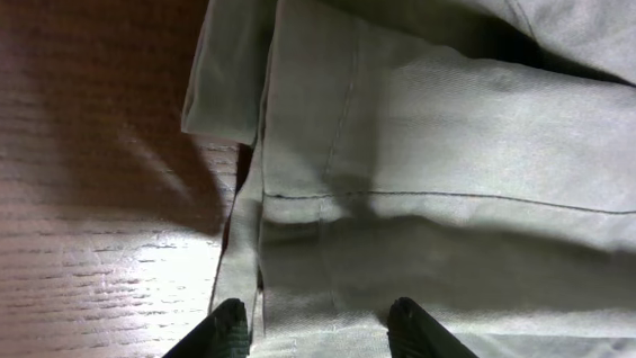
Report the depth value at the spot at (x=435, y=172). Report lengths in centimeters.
11.1 cm
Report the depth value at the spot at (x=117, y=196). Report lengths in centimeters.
9.3 cm
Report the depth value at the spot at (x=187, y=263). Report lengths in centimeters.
10.8 cm
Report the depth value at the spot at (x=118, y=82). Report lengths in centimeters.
8.3 cm
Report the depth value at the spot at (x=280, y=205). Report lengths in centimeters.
10.5 cm
